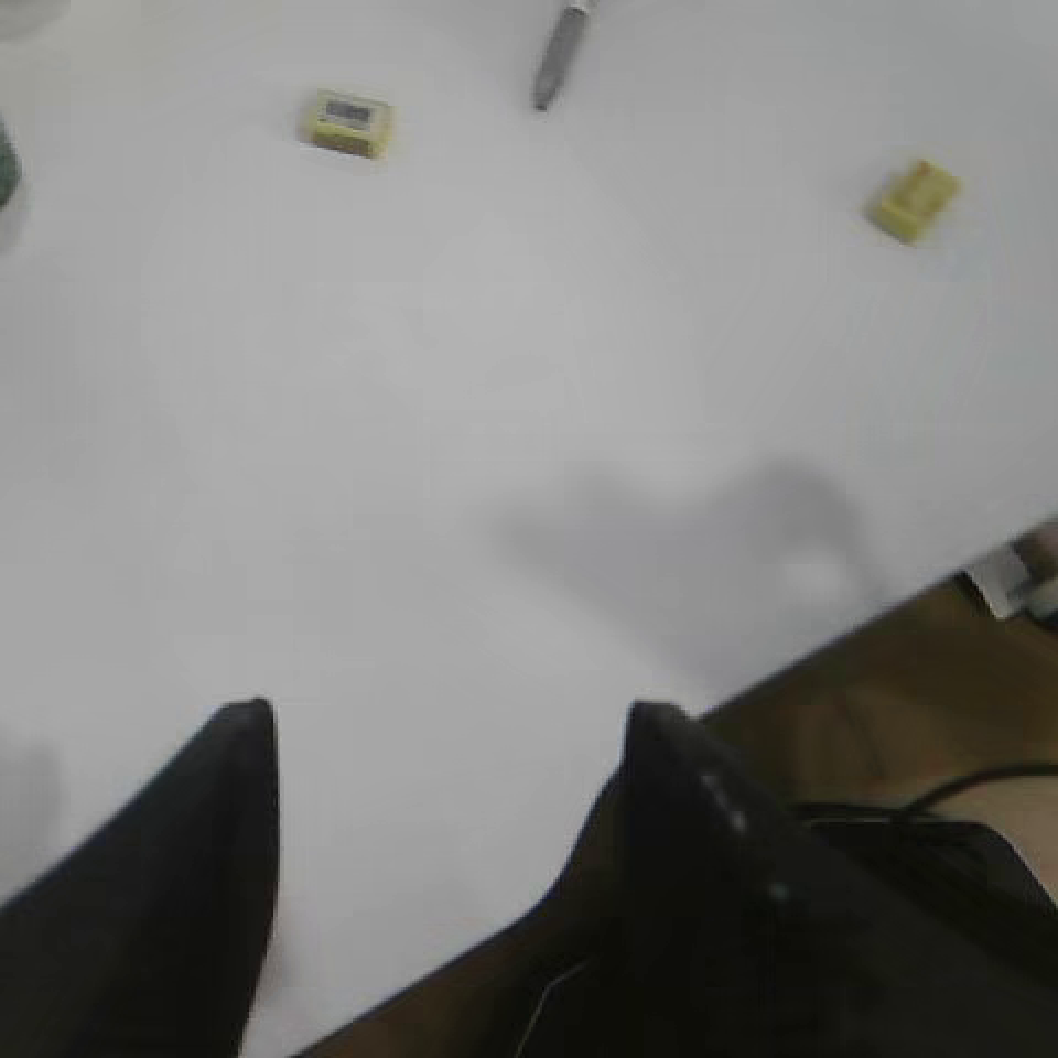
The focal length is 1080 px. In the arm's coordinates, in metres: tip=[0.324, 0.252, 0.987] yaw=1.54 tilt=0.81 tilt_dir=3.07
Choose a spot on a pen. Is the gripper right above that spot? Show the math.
Pen: pixel (563, 54)
Where the gripper would land: (402, 928)
Offset right in the picture ≈ 0.062 m
Offset up in the picture ≈ 0.348 m
Picture right, in the arm's axes = (cos(yaw), sin(yaw)) = (cos(1.54), sin(1.54)) = (0.031, 1.000)
Picture up, in the arm's axes = (-sin(yaw), cos(yaw)) = (-1.000, 0.031)
Move = offset right × picture right + offset up × picture up = 0.062 × (0.031, 1.000) + 0.348 × (-1.000, 0.031) = (-0.346, 0.073) m
Target = tip + move = (0.324, 0.252) + (-0.346, 0.073) = (-0.022, 0.325) m
Length of the move = √((-0.346)² + 0.073²) = 0.354 m
Lined up (within 0.02 m)? 0.354 ≥ 0.02, so no
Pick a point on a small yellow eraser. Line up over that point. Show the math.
Small yellow eraser: pixel (915, 199)
Where the gripper would land: (402, 928)
Offset right in the picture ≈ 0.198 m
Offset up in the picture ≈ 0.270 m
Picture right, in the arm's axes = (cos(yaw), sin(yaw)) = (cos(1.54), sin(1.54)) = (0.031, 1.000)
Picture up, in the arm's axes = (-sin(yaw), cos(yaw)) = (-1.000, 0.031)
Move = offset right × picture right + offset up × picture up = 0.198 × (0.031, 1.000) + 0.270 × (-1.000, 0.031) = (-0.264, 0.206) m
Target = tip + move = (0.324, 0.252) + (-0.264, 0.206) = (0.060, 0.458) m
Length of the move = √((-0.264)² + 0.206²) = 0.335 m
Lined up before the move (within 0.02 m)? 0.335 ≥ 0.02, so no
